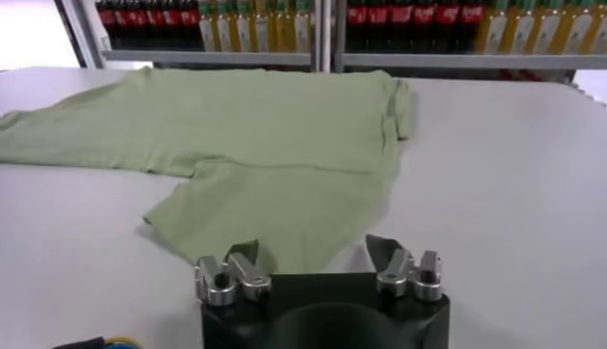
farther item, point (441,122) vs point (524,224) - Point (441,122)
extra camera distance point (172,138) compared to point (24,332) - 0.213 m
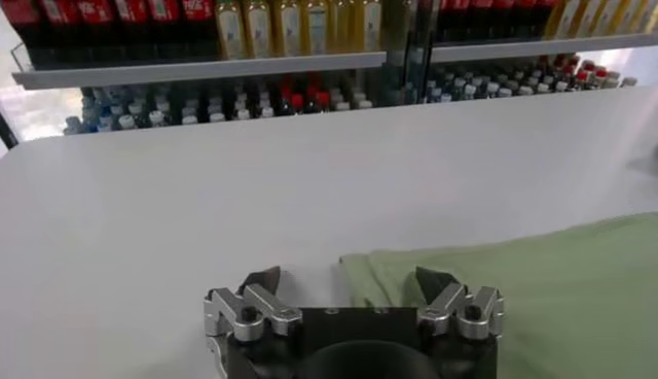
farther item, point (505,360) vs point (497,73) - Point (497,73)
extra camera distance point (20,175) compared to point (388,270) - 0.087 m
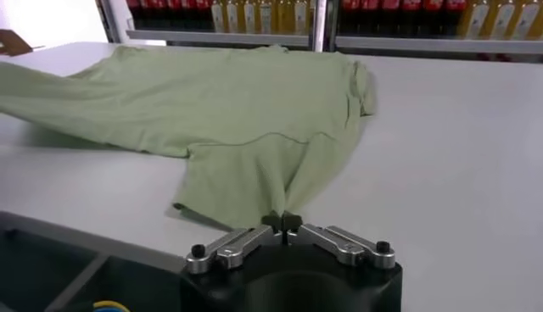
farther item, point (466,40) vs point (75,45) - Point (466,40)
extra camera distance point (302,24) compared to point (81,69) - 0.501 m
